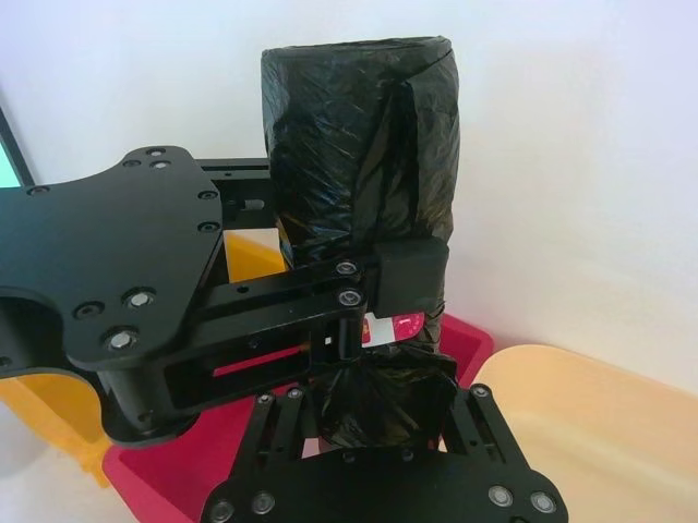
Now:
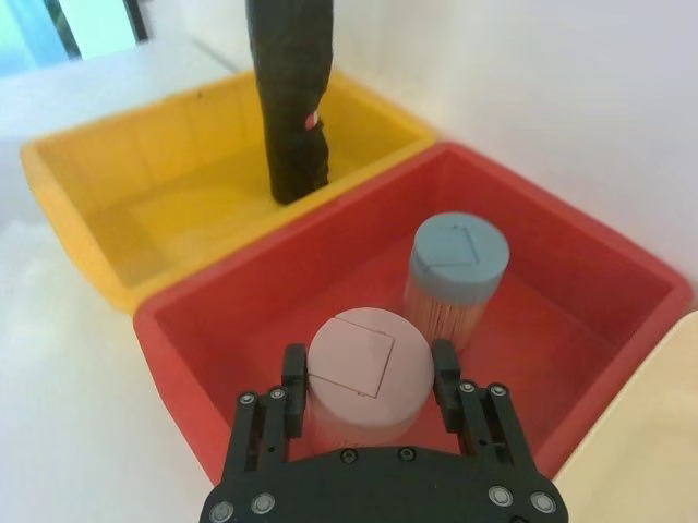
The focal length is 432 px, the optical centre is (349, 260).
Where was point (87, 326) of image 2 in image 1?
[43, 494]
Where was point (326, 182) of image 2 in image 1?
hidden
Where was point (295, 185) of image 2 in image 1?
hidden
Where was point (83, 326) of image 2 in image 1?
[38, 495]
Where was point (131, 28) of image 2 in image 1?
hidden
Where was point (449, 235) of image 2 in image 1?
hidden
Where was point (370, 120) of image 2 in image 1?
[260, 265]
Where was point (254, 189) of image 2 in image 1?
hidden
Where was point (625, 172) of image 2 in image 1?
hidden
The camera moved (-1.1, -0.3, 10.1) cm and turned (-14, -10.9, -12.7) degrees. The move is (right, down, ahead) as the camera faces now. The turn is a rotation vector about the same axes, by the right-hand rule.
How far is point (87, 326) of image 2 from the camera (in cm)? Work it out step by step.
Match in image 1: (43, 494)
Lens distortion: small
With the camera's turn undone = (43, 494) rotated by (14, 10.9, 12.7) degrees = (144, 305)
Disparity in x = 144 − 87 = 57 px
Pixels from centre = 144 − 349 = -205 px
Depth = (focal length × move right − pixels from centre × move ahead) / disparity = (432 × (-1.1) − (-205) × 10.1) / 57 = (-475.2 − (-2070.5)) / 57 = 1595.3 / 57 = 28.0 cm
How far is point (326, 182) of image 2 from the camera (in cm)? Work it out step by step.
Match in image 1: hidden, so can't triangulate
Depth by eye ≈ 36.1 cm
